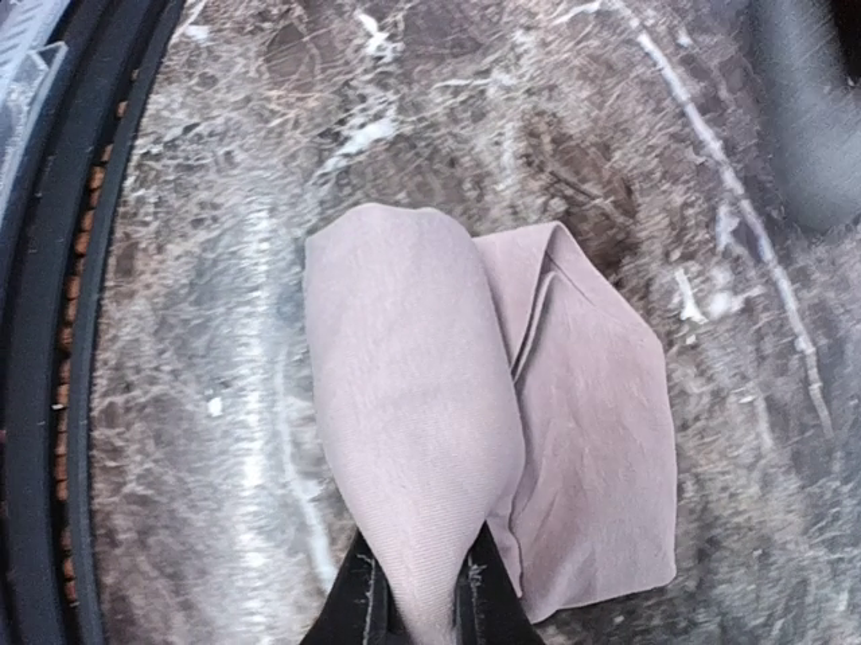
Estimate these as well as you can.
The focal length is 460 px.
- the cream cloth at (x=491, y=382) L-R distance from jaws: Right: 1.3 centimetres.
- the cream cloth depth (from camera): 8.1 centimetres.
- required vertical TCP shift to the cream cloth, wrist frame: Up: 4.3 centimetres.
